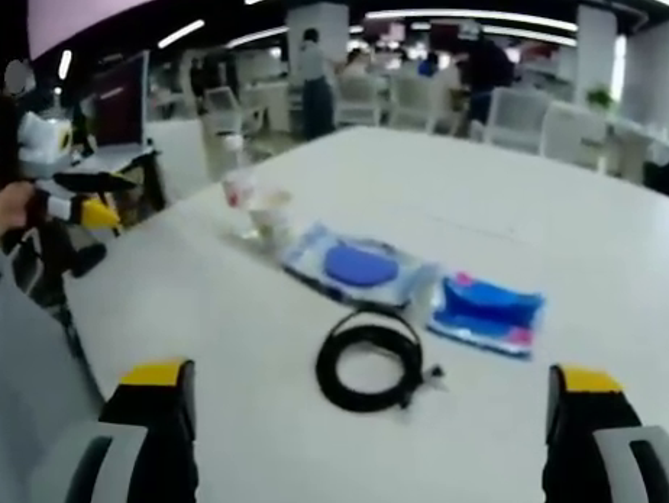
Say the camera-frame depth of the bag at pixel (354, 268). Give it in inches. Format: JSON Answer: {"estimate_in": 16.6}
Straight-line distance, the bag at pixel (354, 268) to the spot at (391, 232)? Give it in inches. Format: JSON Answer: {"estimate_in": 5.1}
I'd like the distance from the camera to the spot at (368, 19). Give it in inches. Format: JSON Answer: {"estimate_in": 113.2}
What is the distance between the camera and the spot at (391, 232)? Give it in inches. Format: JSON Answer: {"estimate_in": 20.2}
